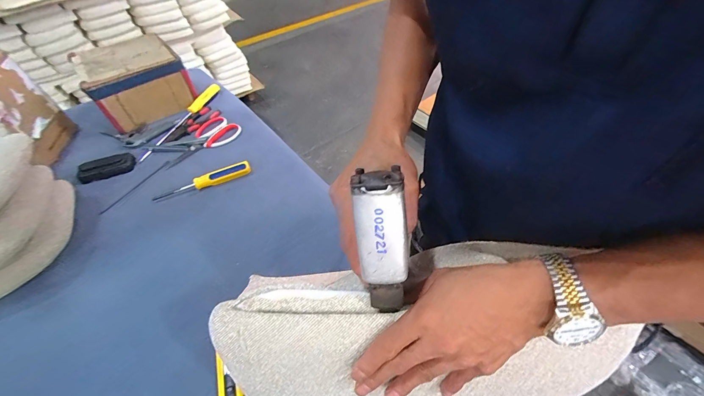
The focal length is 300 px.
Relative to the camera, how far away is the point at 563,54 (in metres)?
0.173

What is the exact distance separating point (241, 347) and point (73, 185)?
0.587 m

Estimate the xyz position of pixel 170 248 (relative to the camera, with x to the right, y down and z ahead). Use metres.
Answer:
(-0.325, 0.091, 0.539)

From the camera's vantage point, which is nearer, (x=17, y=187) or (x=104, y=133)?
(x=17, y=187)

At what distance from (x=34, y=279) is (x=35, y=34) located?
62.39 inches

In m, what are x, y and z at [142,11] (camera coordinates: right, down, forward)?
(-1.000, -0.889, 1.431)

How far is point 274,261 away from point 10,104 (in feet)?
2.161

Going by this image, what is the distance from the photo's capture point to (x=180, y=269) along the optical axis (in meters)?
0.515

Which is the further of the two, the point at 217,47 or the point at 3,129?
the point at 217,47

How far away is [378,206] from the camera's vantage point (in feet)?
0.751

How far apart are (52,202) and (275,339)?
503mm

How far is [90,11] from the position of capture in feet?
4.614

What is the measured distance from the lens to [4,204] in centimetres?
43.5

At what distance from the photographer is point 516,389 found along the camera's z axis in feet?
1.032

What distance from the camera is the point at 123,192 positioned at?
632mm

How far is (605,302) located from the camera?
0.207 metres

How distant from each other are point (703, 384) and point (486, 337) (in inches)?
53.63

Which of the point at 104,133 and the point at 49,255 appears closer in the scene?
the point at 49,255

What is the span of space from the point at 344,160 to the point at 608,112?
1.607 meters

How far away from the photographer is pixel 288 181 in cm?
63.8

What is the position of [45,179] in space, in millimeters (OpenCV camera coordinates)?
(-537, -32, 527)

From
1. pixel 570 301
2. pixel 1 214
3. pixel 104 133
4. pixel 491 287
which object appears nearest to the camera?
pixel 570 301

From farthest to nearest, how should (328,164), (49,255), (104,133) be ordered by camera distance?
(328,164)
(104,133)
(49,255)
